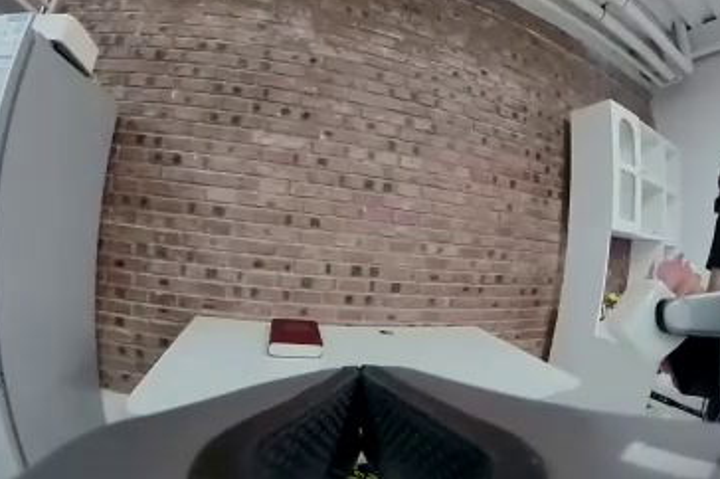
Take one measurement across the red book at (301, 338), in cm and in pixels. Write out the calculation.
True span ≈ 15.8 cm
Endpoints: (270, 338), (321, 338)
Span in pixels = 321 - 270 = 51 px
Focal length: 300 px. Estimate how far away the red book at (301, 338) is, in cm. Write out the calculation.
Distance = focal length * true span / span in pixels = 300 * 15.8 / 51 = 92.9 cm
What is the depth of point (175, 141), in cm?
99.7
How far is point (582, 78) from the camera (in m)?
1.65
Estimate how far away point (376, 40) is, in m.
1.22
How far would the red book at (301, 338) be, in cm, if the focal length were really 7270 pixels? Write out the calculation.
Distance = focal length * true span / span in pixels = 7270 * 15.8 / 51 = 2252.3 cm
